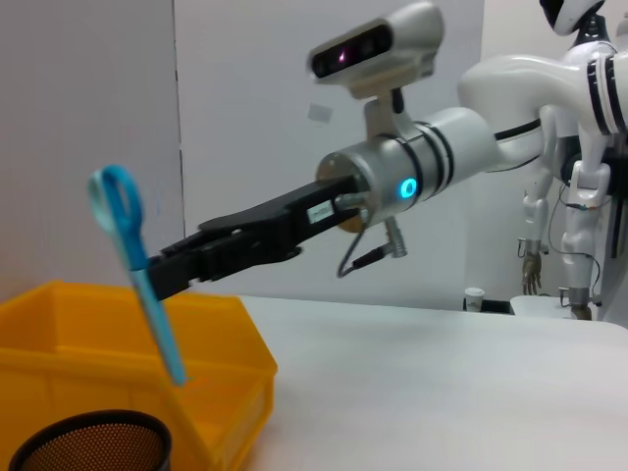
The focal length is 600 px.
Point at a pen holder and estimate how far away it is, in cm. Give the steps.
Position in the image: (92, 441)
Endpoints: (27, 440), (171, 440)
Apparent size = 171 - 27 = 144 px
Real size ~ 7.9 cm
Distance = focal length * real size / apparent size = 600 * 7.9 / 144 = 32.9 cm
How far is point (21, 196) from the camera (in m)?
0.521
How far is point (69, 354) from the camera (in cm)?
55.3
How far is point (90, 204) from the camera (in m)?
0.627
